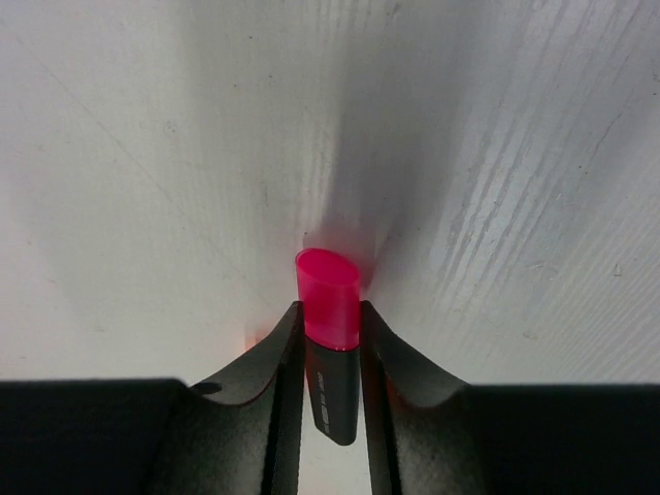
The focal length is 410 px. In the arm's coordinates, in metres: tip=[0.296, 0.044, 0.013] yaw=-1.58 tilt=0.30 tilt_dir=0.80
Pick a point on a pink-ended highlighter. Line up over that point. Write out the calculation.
Pink-ended highlighter: at (328, 278)
Going straight down, the gripper lands at: (334, 302)
Gap right in the image ≈ -0.001 m
Gap up in the image ≈ 0.016 m
Image right, in the arm's axes = (cos(yaw), sin(yaw)) = (cos(-1.58), sin(-1.58)) = (-0.009, -1.000)
Image up, in the arm's axes = (-sin(yaw), cos(yaw)) = (1.000, -0.009)
Move = gap right × image right + gap up × image up = -0.001 × (-0.009, -1.000) + 0.016 × (1.000, -0.009) = (0.016, 0.001) m
Target = tip + move = (0.296, 0.044) + (0.016, 0.001) = (0.312, 0.045) m
Length of the move = √(0.016² + 0.001²) = 0.016 m
Lined up before the move (within 0.02 m)? 0.016 < 0.02, so yes
